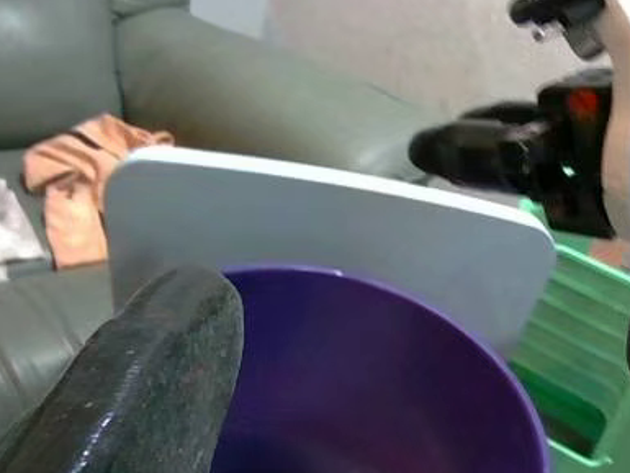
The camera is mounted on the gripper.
Let me check the distance from point (x=38, y=130) to point (x=76, y=274). Report lengths in inches. Answer: 12.7
Find the depth of point (x=531, y=288). Report lengths in inches. Answer: 23.0
Find which of point (x=38, y=130) and point (x=493, y=355) lies farther from the camera. Answer: point (x=38, y=130)
What is the distance between the camera and point (x=25, y=382)? Report lengths in inches. Answer: 23.4
